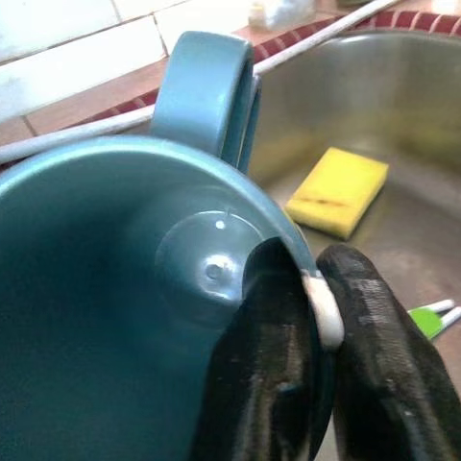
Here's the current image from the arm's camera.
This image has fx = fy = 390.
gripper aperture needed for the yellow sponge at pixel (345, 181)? 2.7 inches, roughly.
